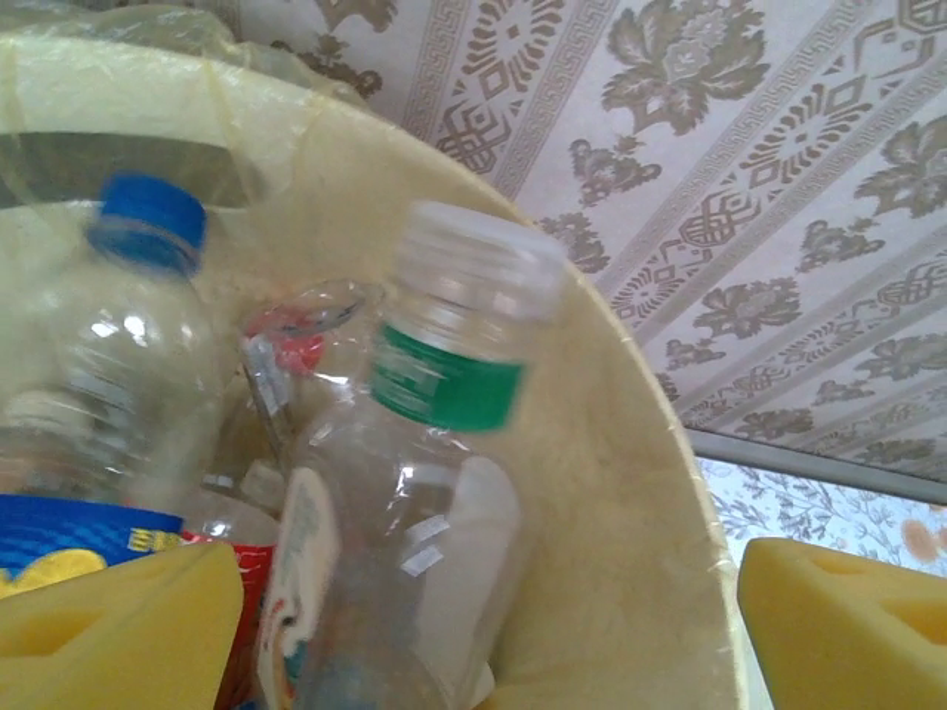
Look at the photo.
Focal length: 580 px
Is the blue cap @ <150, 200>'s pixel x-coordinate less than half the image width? yes
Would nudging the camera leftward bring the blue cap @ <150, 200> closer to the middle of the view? yes
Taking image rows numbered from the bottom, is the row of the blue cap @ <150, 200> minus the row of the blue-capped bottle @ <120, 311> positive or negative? positive
